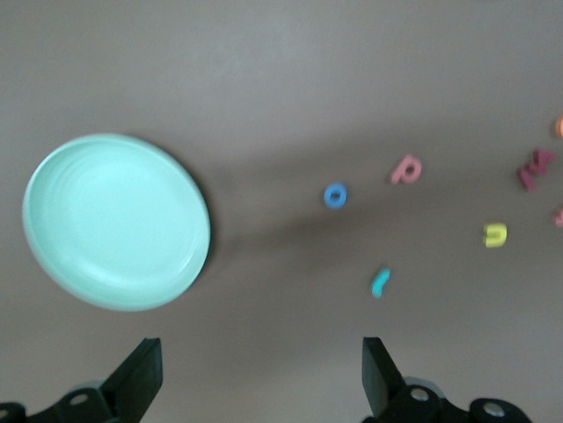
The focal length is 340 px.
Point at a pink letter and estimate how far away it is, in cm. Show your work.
Location: (407, 172)
Opposite edges: (401, 180), (418, 159)
Apparent size = sqrt((418 - 401)^2 + (180 - 159)^2) = 27 px
Real size: about 2.9 cm
Distance = focal length * real size / apparent size = 340 * 2.9 / 27 = 36.5 cm
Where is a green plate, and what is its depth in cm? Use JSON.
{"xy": [118, 228], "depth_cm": 38.8}
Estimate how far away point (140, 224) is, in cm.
38.7
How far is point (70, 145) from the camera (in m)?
0.339
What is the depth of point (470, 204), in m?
0.391
